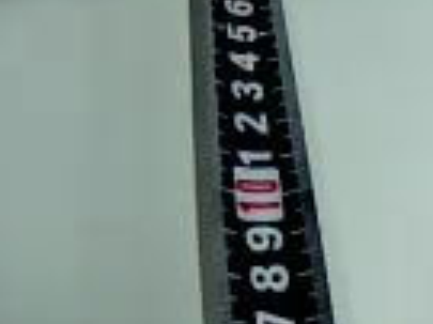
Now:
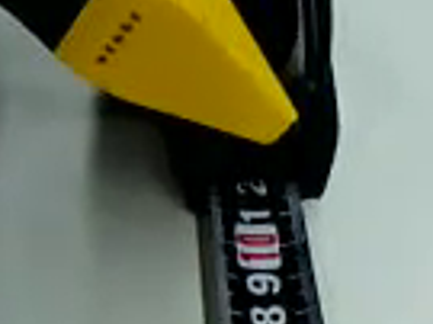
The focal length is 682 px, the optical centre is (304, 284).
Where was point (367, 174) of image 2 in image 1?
out of view
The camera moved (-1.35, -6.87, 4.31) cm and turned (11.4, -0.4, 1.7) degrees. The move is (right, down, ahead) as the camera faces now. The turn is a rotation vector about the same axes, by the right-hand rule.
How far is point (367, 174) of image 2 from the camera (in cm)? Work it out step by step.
Match in image 1: out of view, so can't triangulate
Depth by eye ≈ 18.7 cm
